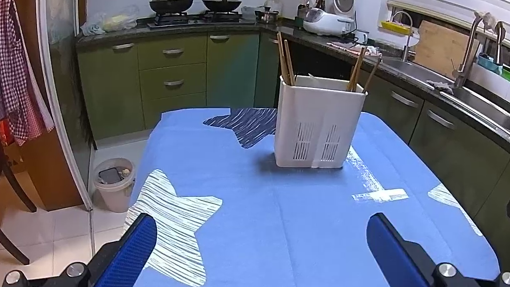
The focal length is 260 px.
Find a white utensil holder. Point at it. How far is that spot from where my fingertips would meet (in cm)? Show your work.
Where the fingertips would meet: pixel (260, 212), depth: about 13.1 cm
White utensil holder: pixel (317, 114), depth: about 41.5 cm
Ahead = object depth - fingertip depth = 41.5 - 13.1 = 28.4 cm
Right of the fingertips: about 9.3 cm
Down from the fingertips: about -8.6 cm
Total distance = sqrt(ahead^2 + right^2 + down^2) = sqrt(28.4^2 + 9.3^2 + (-8.6)^2) = 31.1 cm
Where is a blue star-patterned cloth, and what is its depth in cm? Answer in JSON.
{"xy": [250, 125], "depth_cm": 60.4}
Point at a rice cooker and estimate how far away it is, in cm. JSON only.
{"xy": [324, 23], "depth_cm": 151.1}
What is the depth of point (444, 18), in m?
1.109
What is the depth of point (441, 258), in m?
0.303
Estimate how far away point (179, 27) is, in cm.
149.1
